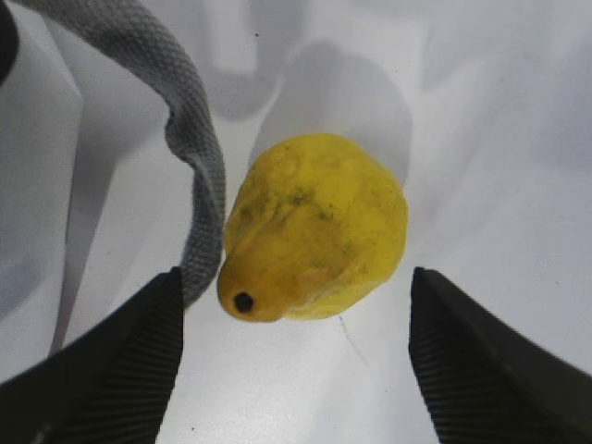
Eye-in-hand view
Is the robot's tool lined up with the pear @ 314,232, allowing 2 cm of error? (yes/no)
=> Yes.
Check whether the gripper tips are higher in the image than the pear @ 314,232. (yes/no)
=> No.
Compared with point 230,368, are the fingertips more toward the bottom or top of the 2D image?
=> Top.
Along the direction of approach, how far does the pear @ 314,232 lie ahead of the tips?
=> 0.036 m.
